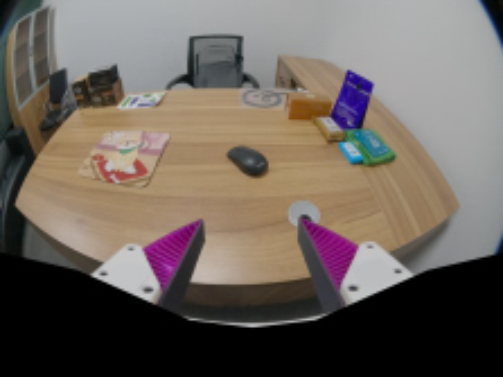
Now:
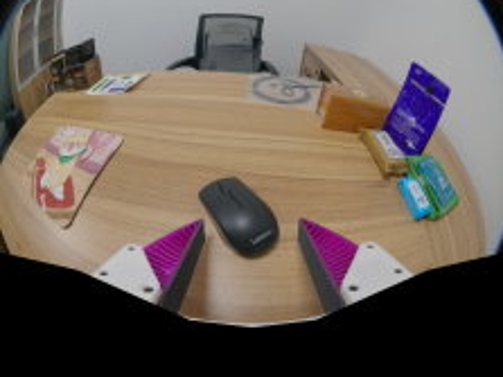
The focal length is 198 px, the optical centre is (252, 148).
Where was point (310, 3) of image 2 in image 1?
[281, 17]
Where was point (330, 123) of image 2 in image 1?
[293, 115]
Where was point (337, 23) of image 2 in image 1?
[305, 32]
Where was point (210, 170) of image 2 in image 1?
[229, 144]
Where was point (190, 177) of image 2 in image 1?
[219, 148]
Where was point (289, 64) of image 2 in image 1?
[267, 73]
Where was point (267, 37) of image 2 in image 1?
[246, 51]
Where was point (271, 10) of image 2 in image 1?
[248, 26]
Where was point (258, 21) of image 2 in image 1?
[238, 40]
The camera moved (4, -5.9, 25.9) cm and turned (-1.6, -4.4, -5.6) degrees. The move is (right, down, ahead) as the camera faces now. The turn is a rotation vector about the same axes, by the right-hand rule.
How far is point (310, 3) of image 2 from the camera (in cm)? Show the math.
Same point in image 1: (281, 17)
Lens distortion: too large to triangulate
Depth by eye: about 121.3 cm
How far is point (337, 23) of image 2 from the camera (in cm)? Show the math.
Same point in image 1: (305, 32)
Lens distortion: too large to triangulate
Depth by eye: about 129.9 cm
